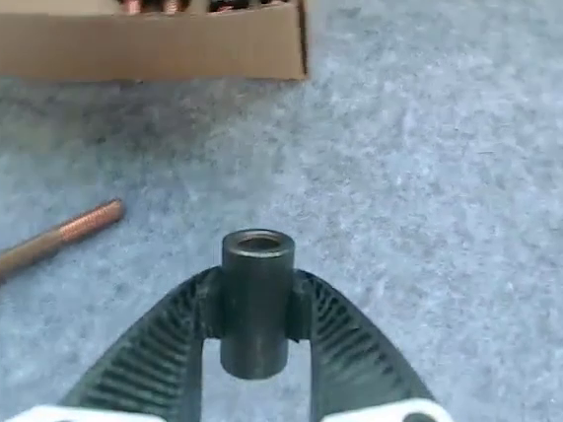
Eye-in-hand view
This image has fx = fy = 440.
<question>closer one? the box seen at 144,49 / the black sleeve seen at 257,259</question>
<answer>black sleeve</answer>
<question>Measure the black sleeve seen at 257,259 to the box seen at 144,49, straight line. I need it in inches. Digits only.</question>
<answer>4</answer>
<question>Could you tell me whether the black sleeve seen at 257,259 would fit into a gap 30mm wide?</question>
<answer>Yes.</answer>
